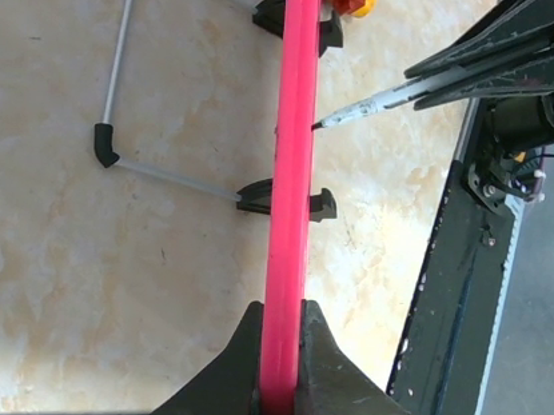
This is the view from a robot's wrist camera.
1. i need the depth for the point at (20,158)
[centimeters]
Approximately 32 centimeters.
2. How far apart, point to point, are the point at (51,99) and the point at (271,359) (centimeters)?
Approximately 29 centimeters.
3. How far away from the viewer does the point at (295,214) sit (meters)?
Approximately 0.10 meters.
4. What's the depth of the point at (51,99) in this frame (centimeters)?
Approximately 33 centimeters.
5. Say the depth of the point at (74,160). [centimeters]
Approximately 34 centimeters.
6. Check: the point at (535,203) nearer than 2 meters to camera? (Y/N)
Y.
